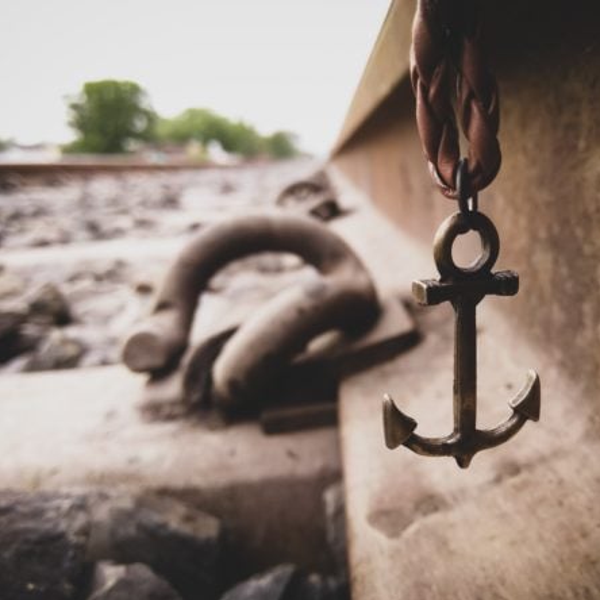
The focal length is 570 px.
Which is closer to the camera if you compare the anchor ring and the spot at x=389, y=516?
Answer: anchor ring
Which is nearer to us in this shot, the spot at x=460, y=37 or the spot at x=599, y=453?
Answer: spot at x=460, y=37
Which sits closer to the camera, the spot at x=18, y=514 or the hanging anchor charm, in this frame?
Answer: hanging anchor charm
What's the straight distance from the hanging anchor charm near x=465, y=341 over to the anchor ring near x=460, y=229 (cm)? Digits only.
Answer: 1.5
how far the spot at x=18, y=514 from the spot at x=389, y=516
Report lengths in cm. Digits only.
Answer: 6.8
Work out how far the spot at x=599, y=453 is from the spot at x=460, y=37. Report lengths in cm. Digits only.
Answer: 6.7
